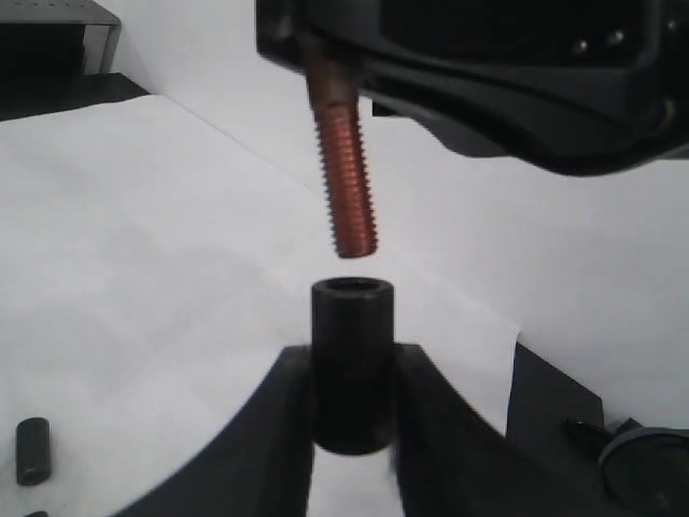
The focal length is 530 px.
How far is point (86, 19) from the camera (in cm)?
65.7
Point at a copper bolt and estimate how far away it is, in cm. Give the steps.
Pixel: (334, 92)
Edge pixels: (328, 59), (360, 256)
Size in pixels = √((360 − 328)² + (256 − 59)²) = 200 px
Actual size ≈ 4.1 cm
Depth = focal length × actual size / size in pixels = 530 × 4.1 / 200 = 10.9 cm
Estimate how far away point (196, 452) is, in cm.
36.0
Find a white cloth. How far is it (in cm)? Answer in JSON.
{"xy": [164, 253], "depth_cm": 48.6}
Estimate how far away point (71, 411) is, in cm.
34.3
